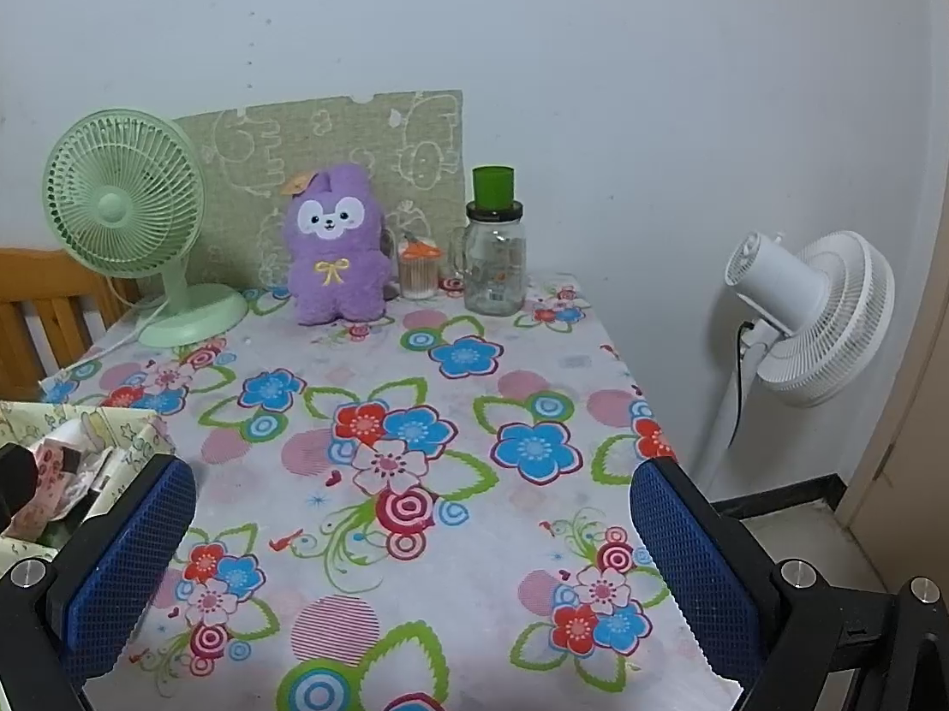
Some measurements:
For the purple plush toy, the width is 12.1 centimeters.
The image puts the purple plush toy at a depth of 67.5 centimeters.
